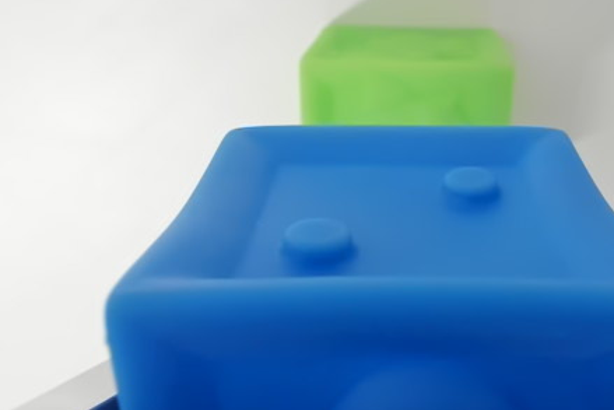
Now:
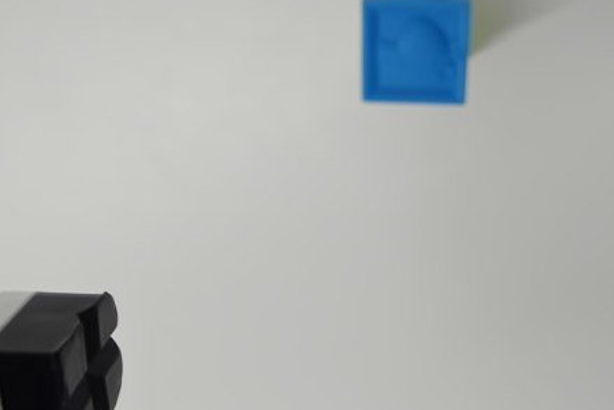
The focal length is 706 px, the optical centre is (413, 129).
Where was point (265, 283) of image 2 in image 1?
out of view
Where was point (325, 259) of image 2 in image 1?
out of view
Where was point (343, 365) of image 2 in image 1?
out of view
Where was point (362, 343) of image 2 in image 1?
out of view
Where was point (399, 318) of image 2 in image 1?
out of view
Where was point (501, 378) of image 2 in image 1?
out of view
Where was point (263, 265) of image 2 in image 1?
out of view
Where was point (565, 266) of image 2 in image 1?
out of view
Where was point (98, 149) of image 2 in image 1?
out of view
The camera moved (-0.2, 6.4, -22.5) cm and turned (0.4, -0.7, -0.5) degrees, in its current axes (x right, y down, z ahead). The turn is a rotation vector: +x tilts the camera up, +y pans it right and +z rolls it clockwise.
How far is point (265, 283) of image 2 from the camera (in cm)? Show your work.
Same point in image 1: out of view, so can't triangulate
Depth by eye ~ 51.4 cm
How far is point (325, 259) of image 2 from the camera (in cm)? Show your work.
Same point in image 1: out of view, so can't triangulate
Depth by eye ~ 50.8 cm
